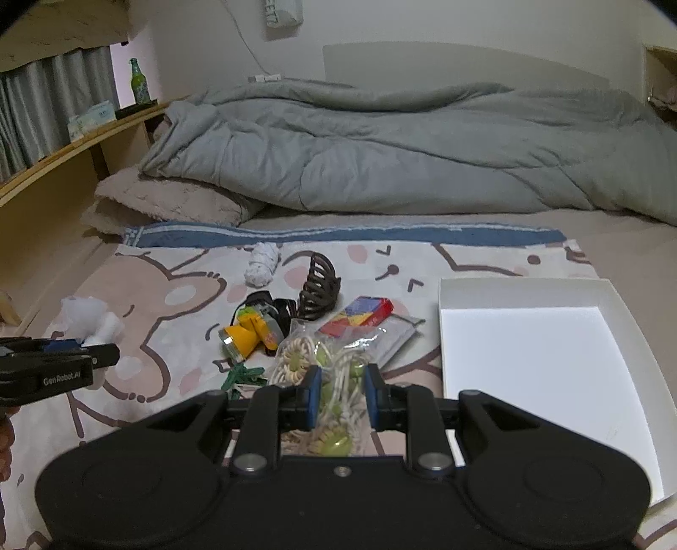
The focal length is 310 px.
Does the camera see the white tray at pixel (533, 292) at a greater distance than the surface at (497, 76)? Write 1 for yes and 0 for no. 0
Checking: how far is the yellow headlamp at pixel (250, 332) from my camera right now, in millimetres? 388 mm
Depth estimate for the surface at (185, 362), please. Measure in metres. 0.391 m
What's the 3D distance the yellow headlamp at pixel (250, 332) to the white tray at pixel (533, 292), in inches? 15.1 in
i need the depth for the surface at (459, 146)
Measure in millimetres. 623 mm
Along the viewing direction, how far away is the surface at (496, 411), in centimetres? 7.6 cm
